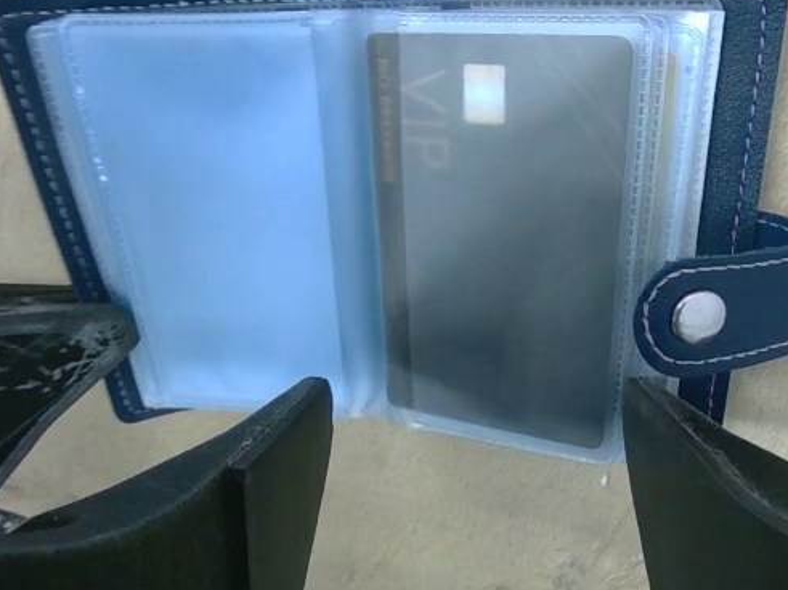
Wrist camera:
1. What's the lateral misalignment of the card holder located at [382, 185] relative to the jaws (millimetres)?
Roughly 20 mm to the left for the card holder located at [382, 185].
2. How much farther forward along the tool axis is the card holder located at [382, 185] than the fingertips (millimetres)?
33 mm ahead.
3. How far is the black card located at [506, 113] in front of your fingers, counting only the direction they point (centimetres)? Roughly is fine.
3 cm.
